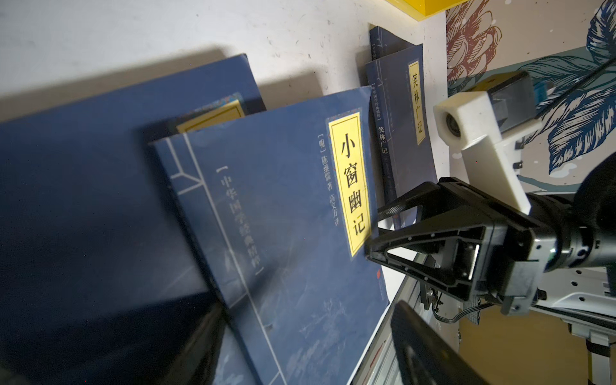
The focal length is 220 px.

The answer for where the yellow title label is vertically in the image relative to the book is up.
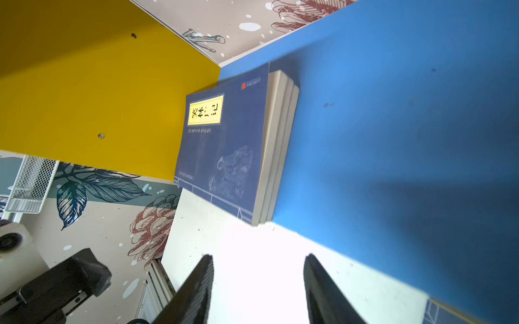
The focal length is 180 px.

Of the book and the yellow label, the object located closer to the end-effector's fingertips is the book.
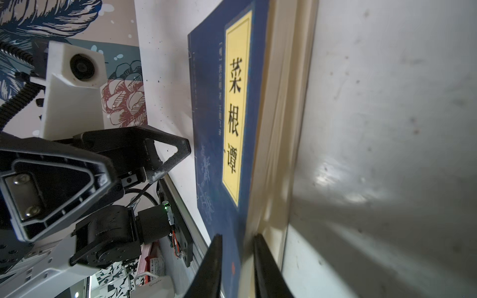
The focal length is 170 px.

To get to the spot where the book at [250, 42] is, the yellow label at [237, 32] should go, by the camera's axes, 0.2 inches to the right, 0.4 inches down and 0.4 inches back.
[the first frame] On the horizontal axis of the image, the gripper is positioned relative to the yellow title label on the right.
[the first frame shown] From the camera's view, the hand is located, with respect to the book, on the right.
